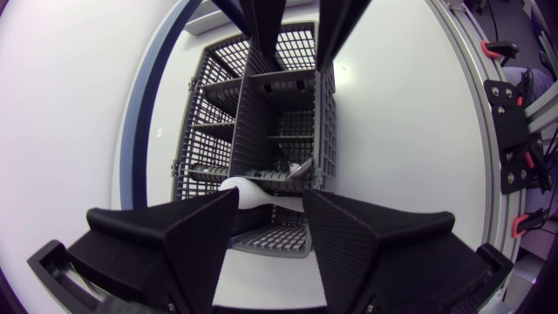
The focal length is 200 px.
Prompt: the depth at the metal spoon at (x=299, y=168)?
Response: 14.5 centimeters

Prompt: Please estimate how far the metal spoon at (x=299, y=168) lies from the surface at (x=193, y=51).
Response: 43.4 centimeters

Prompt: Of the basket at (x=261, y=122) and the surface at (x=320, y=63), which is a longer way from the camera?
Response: the basket at (x=261, y=122)

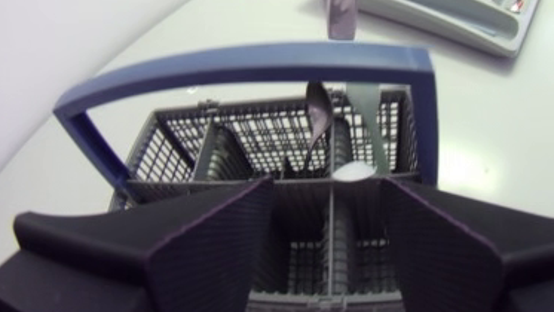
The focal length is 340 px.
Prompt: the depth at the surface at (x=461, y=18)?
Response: 42.3 centimeters

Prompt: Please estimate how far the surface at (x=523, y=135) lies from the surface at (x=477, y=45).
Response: 14.9 centimeters

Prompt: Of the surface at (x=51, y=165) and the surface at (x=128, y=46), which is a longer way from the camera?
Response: the surface at (x=128, y=46)

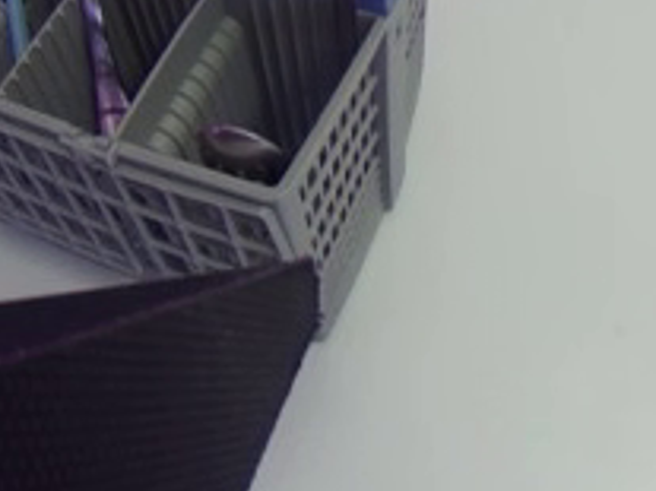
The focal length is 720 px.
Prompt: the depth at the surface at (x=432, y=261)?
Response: 29.4 centimeters

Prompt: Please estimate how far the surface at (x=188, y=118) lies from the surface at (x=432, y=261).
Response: 11.3 centimeters

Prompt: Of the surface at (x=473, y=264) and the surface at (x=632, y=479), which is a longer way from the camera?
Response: the surface at (x=473, y=264)

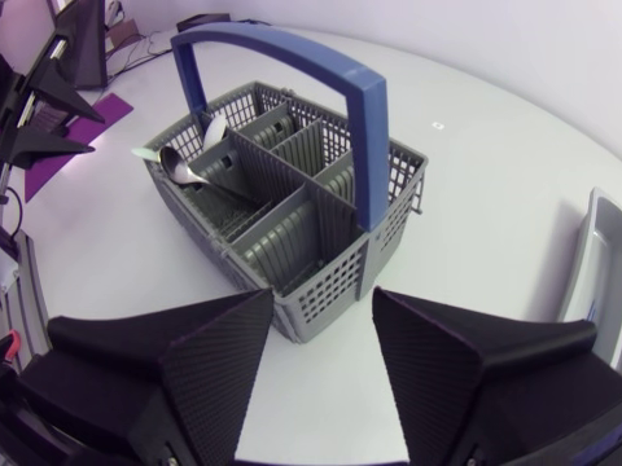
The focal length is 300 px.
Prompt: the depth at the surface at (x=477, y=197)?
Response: 32.6 centimeters

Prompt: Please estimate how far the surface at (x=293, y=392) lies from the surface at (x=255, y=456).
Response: 7.0 centimeters

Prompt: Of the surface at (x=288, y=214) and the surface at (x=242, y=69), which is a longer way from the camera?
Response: the surface at (x=242, y=69)

